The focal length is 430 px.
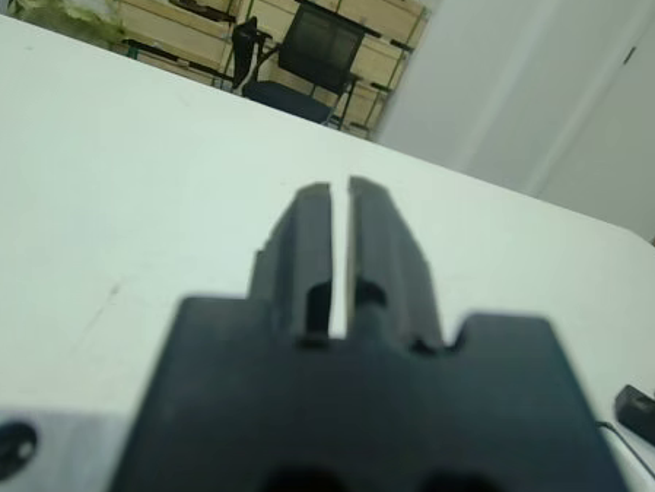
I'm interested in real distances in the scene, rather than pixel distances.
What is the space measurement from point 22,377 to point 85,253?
0.081m

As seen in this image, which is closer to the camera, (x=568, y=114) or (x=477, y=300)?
(x=477, y=300)

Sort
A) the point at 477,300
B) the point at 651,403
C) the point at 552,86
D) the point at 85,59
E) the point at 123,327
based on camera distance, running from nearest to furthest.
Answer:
the point at 123,327, the point at 651,403, the point at 477,300, the point at 85,59, the point at 552,86

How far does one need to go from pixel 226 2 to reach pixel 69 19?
91.4 cm

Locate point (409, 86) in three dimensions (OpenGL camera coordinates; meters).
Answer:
(0.510, 0.994, -2.634)

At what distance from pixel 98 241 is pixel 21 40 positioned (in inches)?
15.34

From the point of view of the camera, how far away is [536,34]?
251.6cm

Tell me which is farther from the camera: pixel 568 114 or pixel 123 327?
pixel 568 114

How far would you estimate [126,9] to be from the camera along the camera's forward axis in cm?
226.7

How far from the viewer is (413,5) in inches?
100.40

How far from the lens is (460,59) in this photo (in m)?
2.571

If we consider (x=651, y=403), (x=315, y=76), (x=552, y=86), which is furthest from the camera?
(x=552, y=86)

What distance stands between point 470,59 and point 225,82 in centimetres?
148.7

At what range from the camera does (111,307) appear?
206 mm

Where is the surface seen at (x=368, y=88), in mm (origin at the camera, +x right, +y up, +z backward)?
(264, 1019, -2730)

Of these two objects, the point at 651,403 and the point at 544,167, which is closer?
the point at 651,403

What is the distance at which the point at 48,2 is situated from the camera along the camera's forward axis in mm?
2003

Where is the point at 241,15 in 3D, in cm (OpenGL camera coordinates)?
(-51.1, 137.0, -250.4)

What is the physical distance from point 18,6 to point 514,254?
2.687 meters

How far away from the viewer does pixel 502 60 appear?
2580 mm

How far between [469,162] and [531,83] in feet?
2.001

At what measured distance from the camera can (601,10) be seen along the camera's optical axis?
246.5 centimetres

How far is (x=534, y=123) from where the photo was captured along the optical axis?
277.2 centimetres
